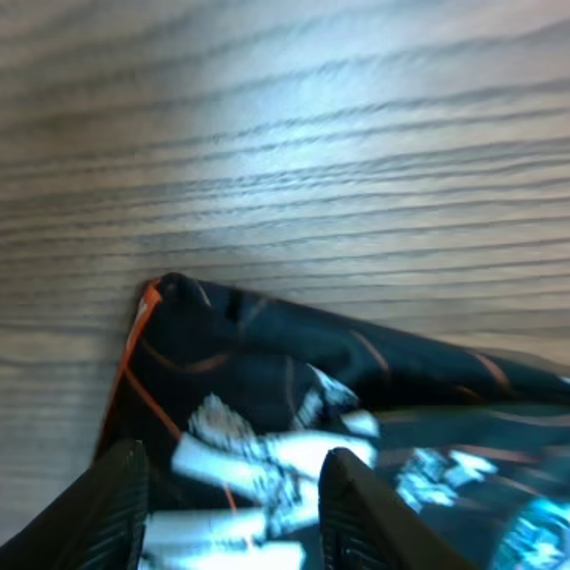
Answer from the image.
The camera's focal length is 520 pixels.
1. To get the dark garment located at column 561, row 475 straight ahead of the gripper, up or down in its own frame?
Move down.
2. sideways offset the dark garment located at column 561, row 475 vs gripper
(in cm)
Approximately 11.8 cm right.
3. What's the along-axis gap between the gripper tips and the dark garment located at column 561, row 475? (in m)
About 0.065 m along the axis.
